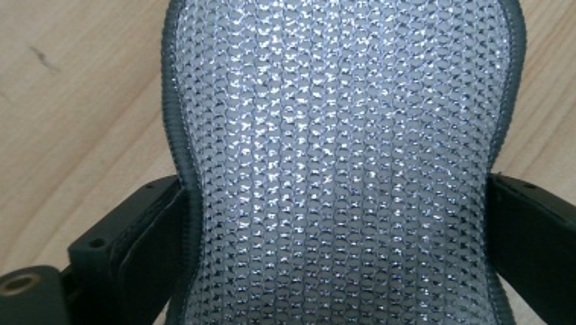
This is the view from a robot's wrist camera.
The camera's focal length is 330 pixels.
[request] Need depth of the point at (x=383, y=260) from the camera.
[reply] 0.078 meters
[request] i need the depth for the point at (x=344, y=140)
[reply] 0.078 meters
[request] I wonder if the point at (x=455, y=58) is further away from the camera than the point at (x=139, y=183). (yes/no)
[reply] no
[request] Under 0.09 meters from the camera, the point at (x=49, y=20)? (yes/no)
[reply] no
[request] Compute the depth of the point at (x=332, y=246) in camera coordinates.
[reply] 0.078 meters
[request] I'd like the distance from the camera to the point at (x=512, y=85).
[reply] 0.080 meters
